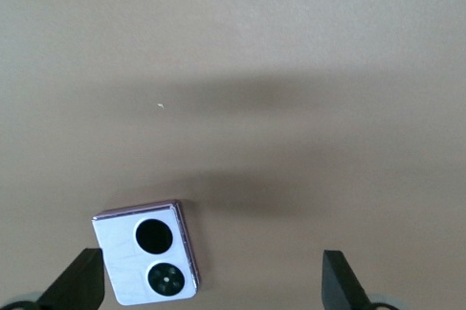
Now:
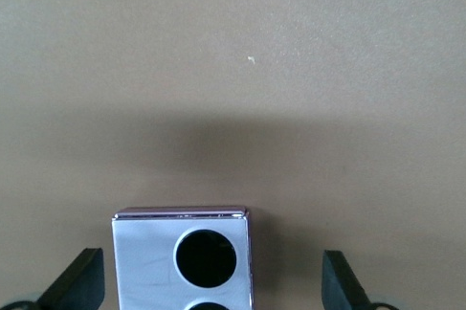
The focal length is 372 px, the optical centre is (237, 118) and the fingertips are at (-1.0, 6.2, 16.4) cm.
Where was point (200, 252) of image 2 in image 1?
[150, 233]
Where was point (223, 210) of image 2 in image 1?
[161, 204]
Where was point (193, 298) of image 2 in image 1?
[152, 262]
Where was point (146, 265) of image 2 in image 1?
[119, 246]
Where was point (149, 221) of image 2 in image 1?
[115, 218]
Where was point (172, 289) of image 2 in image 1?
[138, 258]
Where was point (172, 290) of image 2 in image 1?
[138, 258]
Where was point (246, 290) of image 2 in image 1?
[183, 251]
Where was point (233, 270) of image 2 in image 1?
[172, 241]
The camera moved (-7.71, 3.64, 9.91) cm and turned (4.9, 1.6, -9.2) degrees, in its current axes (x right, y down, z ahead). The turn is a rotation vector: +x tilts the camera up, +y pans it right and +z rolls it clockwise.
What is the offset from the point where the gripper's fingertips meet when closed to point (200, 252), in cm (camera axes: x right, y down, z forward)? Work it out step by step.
Match in image 1: (150, 233)
Lens distortion: small
With the camera's turn undone = (150, 233) rotated by (-4.9, -1.6, 9.2) degrees = (116, 253)
Parallax in x = 116 − 200 = -84 px
Pixels from centre = 116 − 237 = -121 px
Depth = (focal length × move right − pixels from centre × move ahead) / parallax = (372 × (-7.71) − (-121) × 9.91) / (-84) = (-2868.12 − (-1199.11)) / (-84) = -1669.01 / (-84) = 19.9 cm
Right of the camera = (x − centre x) × depth / focal length = (200 − 237) × 19.9 / 372 = -2.0 cm
Down from the camera = (y − centre y) × depth / focal length = (252 − 118) × 19.9 / 372 = 7.2 cm
Offset = (right, down, depth) − fingertips = (-2.0, 7.2, 19.9) − (-1.0, 6.2, 16.4) = (-1.0, 1.0, 3.5) cm
Between the fingers? no
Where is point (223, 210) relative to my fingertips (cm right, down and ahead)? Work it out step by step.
Match in image 1: (161, 204)
Lens distortion: small
With the camera's turn undone = (161, 204) rotated by (-4.9, -1.6, 9.2) degrees = (133, 224)
Parallax in x = 133 − 223 = -90 px
Pixels from centre = 133 − 237 = -104 px
Depth = (focal length × move right − pixels from centre × move ahead) / parallax = (372 × (-7.71) − (-104) × 9.91) / (-90) = (-2868.12 − (-1030.64)) / (-90) = -1837.48 / (-90) = 20.4 cm
Right of the camera = (x − centre x) × depth / focal length = (223 − 237) × 20.4 / 372 = -0.8 cm
Down from the camera = (y − centre y) × depth / focal length = (210 − 118) × 20.4 / 372 = 5.0 cm
Offset = (right, down, depth) − fingertips = (-0.8, 5.0, 20.4) − (-1.0, 6.2, 16.4) = (0.2, -1.2, 4.0) cm
Between the fingers? no
